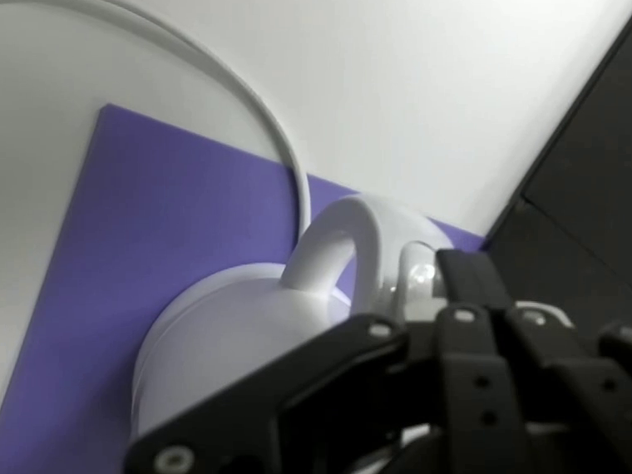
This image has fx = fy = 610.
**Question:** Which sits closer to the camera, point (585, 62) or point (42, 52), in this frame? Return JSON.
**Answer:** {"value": "point (42, 52)"}

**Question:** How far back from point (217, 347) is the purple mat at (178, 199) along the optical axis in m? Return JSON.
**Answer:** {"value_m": 0.071}

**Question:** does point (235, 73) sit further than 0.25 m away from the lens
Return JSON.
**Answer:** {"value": true}

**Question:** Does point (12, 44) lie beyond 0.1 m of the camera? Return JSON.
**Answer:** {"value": true}

